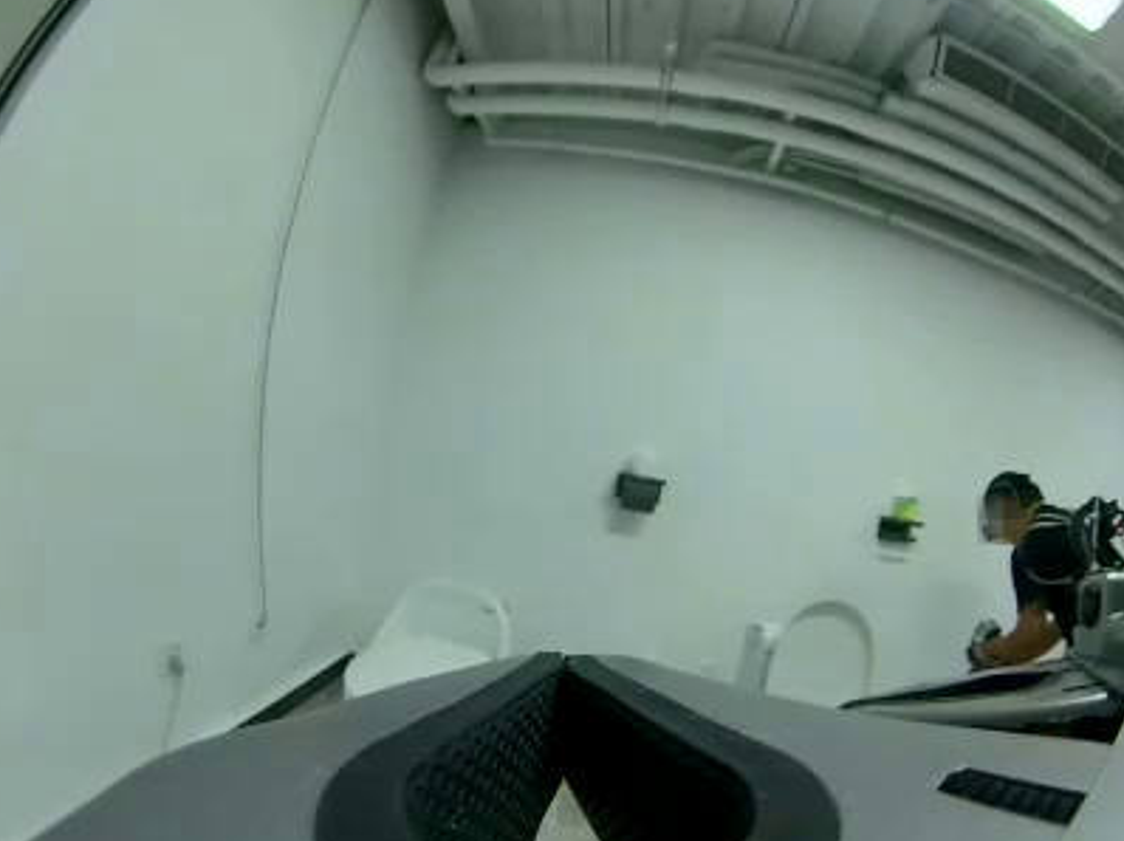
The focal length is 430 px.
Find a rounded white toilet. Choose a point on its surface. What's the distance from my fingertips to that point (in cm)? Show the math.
Where the fingertips would meet: at (581, 642), depth ~ 11.0 cm
Rounded white toilet: at (425, 636), depth ~ 127.0 cm
Ahead = object depth - fingertip depth = 127.0 - 11.0 = 116.0 cm
Right of the fingertips ~ -41.4 cm
Down from the fingertips ~ 55.6 cm
Total distance = sqrt(ahead**2 + right**2 + down**2) = sqrt(116.0**2 + (-41.4)**2 + 55.6**2) = 135.1 cm
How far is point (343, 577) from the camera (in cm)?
157.4
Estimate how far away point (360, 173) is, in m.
1.198
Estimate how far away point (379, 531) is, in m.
1.703
